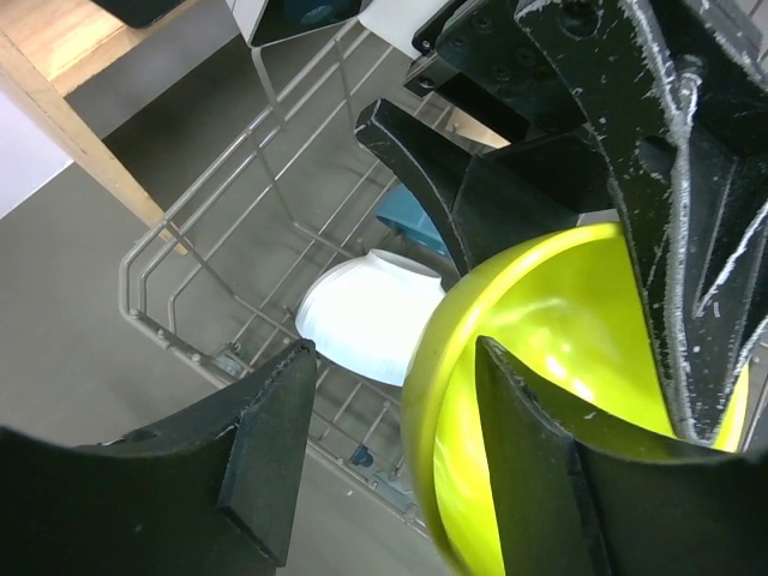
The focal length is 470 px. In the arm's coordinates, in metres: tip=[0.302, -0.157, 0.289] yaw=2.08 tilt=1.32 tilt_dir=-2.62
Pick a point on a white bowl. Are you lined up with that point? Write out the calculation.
White bowl: at (366, 311)
Going straight down, the gripper lands at: (419, 452)
Offset right in the picture ≈ -0.028 m
Offset up in the picture ≈ 0.067 m
Picture right, in the arm's axes = (cos(yaw), sin(yaw)) = (cos(2.08), sin(2.08)) = (-0.487, 0.873)
Picture up, in the arm's axes = (-sin(yaw), cos(yaw)) = (-0.873, -0.487)
Move = offset right × picture right + offset up × picture up = -0.028 × (-0.487, 0.873) + 0.067 × (-0.873, -0.487) = (-0.045, -0.057) m
New position = tip + move = (0.302, -0.157) + (-0.045, -0.057) = (0.257, -0.214) m
Distance to move = √((-0.045)² + (-0.057)²) = 0.073 m
Lined up (within 0.02 m)? 0.073 ≥ 0.02, so no
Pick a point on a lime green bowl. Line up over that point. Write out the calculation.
Lime green bowl: at (556, 297)
Going straight down, the gripper lands at: (419, 452)
Offset right in the picture ≈ 0.057 m
Offset up in the picture ≈ 0.023 m
Picture right, in the arm's axes = (cos(yaw), sin(yaw)) = (cos(2.08), sin(2.08)) = (-0.487, 0.873)
Picture up, in the arm's axes = (-sin(yaw), cos(yaw)) = (-0.873, -0.487)
Move = offset right × picture right + offset up × picture up = 0.057 × (-0.487, 0.873) + 0.023 × (-0.873, -0.487) = (-0.048, 0.039) m
New position = tip + move = (0.302, -0.157) + (-0.048, 0.039) = (0.254, -0.118) m
Distance to move = √((-0.048)² + 0.039²) = 0.062 m
Lined up before the move (within 0.02 m)? 0.062 ≥ 0.02, so no
